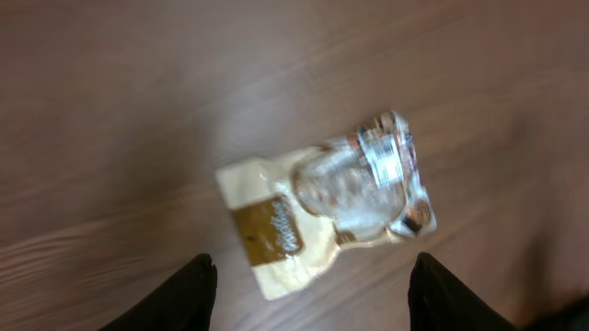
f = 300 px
Depth estimate for the surface at <86, 223>, please. Report lengths in cm. Digits only.

30

Camera-to-surface at <107, 14> range? Report lengths in cm. Digits only.

28

Find out if the surface at <571, 188> is farther than 90 centimeters from the camera

no

Quick one: the surface at <566, 293> nearer the lens than the surface at <77, 125>?

no

How far into the scene is the surface at <309, 172>, counting from the camera? Report lengths in cm. Digits only.

35

Between the surface at <77, 125> and the surface at <309, 172>, what's the distance? Report lengths in cm. Digits only.

24

Looking at this photo, what's the depth of the surface at <271, 174>? Report lengths in cm. Digits only.

34

